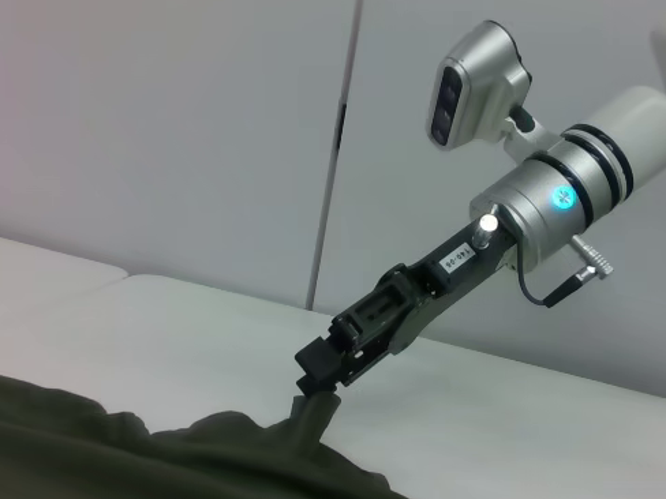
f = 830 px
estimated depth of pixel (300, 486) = 44.8 cm
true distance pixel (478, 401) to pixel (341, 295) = 20.9 cm
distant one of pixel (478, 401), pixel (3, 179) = pixel (3, 179)
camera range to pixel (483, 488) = 51.0 cm
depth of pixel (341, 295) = 81.7 cm
